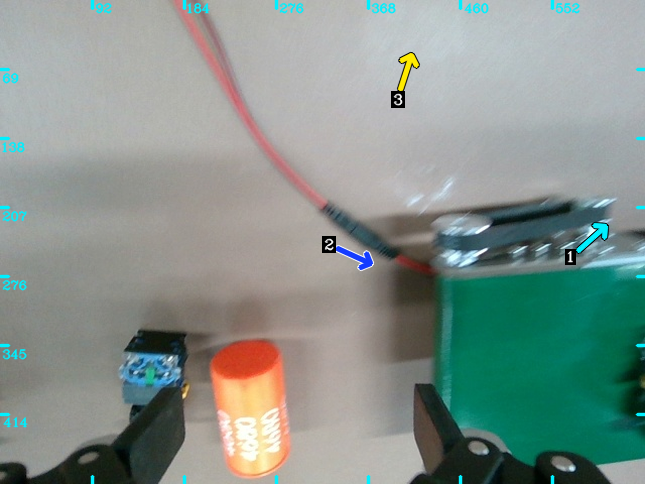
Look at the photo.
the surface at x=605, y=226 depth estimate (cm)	24.3
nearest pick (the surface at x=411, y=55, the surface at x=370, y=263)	surface at x=411, y=55
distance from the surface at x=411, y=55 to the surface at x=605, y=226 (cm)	16.1
